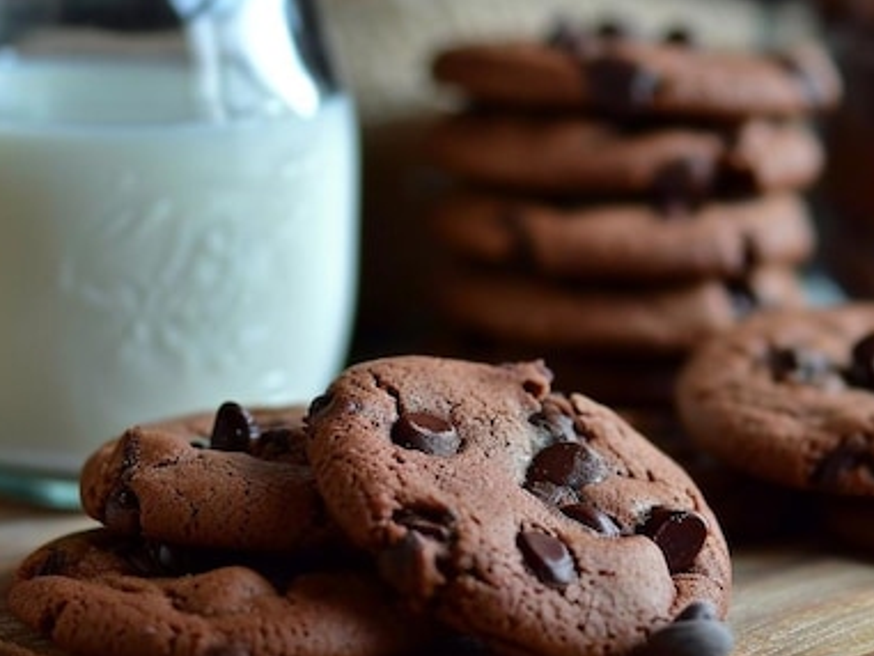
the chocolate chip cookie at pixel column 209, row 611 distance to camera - 15.2 inches
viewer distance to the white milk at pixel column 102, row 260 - 18.5 inches
